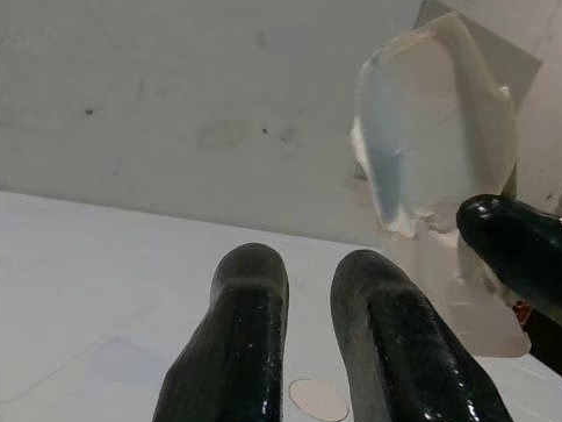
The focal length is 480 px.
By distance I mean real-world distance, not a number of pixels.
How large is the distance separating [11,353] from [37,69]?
375mm

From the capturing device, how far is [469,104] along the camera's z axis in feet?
0.564

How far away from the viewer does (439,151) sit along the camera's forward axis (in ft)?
0.575

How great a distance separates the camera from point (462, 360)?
0.065 meters

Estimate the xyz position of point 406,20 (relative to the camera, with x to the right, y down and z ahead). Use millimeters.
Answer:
(207, -312, 780)

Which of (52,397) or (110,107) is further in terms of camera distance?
(110,107)

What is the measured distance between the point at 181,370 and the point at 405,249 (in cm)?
12.4

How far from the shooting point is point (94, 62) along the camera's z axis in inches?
22.66

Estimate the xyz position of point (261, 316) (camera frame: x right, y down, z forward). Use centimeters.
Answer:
(-0.3, 1.6, 7.2)

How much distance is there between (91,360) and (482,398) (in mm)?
310

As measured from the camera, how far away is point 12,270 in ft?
1.317

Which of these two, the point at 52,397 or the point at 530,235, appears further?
the point at 52,397

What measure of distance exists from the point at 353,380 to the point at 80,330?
31.8 centimetres

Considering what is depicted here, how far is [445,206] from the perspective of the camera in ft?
0.579

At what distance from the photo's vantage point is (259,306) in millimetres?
74

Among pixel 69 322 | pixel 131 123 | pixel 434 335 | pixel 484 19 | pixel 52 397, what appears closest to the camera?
pixel 434 335

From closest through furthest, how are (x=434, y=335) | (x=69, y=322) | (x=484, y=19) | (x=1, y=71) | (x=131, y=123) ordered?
(x=434, y=335), (x=69, y=322), (x=1, y=71), (x=131, y=123), (x=484, y=19)

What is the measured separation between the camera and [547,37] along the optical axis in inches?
34.50

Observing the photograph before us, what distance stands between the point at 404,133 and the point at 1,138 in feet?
1.756

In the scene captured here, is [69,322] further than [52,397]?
Yes

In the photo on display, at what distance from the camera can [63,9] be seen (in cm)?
54.0

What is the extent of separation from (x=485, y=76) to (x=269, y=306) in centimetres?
13.8

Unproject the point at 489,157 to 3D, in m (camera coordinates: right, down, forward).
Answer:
(0.077, -0.020, 0.174)
